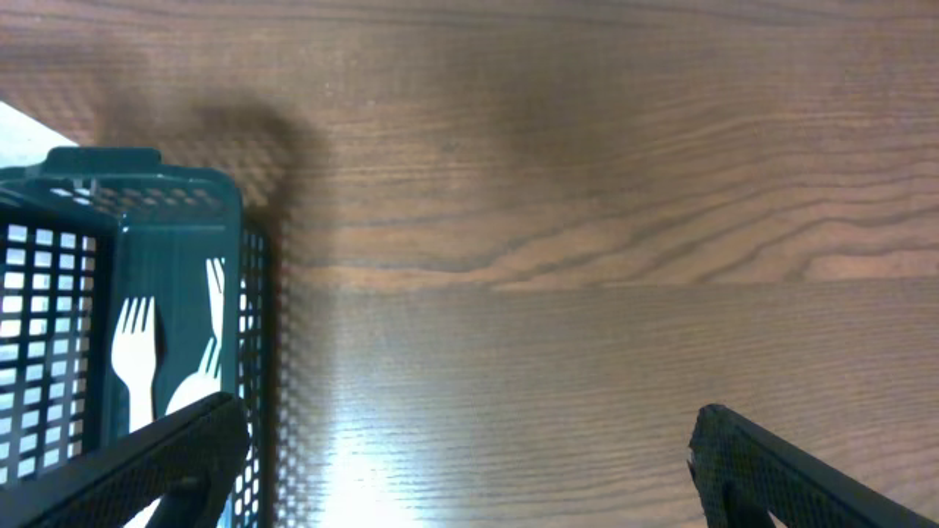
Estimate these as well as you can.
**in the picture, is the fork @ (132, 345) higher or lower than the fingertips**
higher

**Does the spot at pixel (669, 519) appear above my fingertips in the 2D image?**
no

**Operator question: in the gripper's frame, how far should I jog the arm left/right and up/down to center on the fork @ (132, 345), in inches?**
left 8.4 in, down 4.0 in

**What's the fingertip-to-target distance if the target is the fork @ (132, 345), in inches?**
approx. 11.6 in

